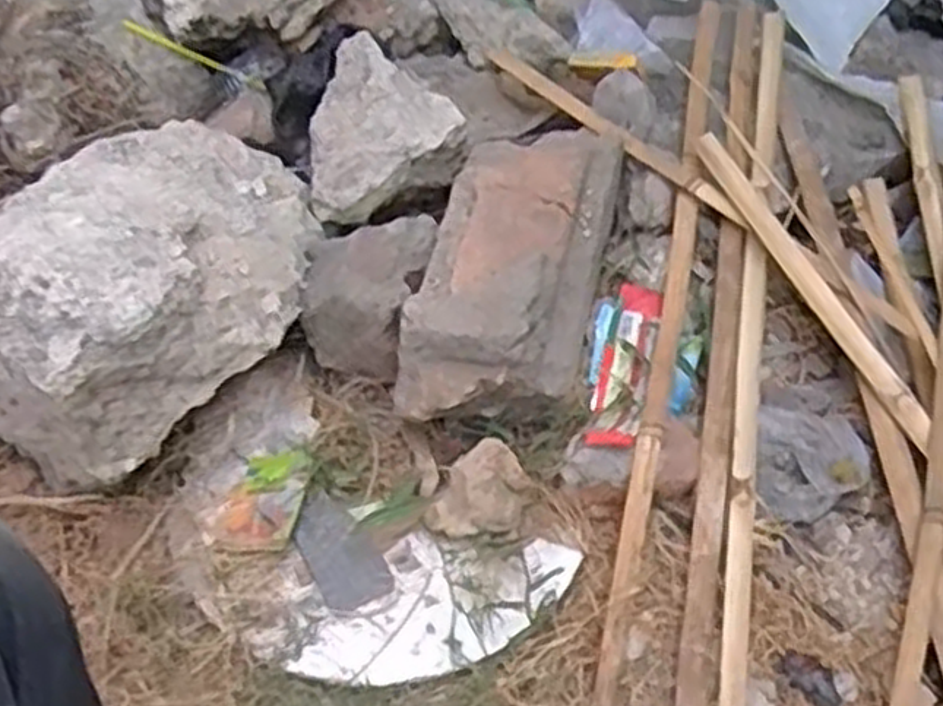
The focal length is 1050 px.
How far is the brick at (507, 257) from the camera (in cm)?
100.5
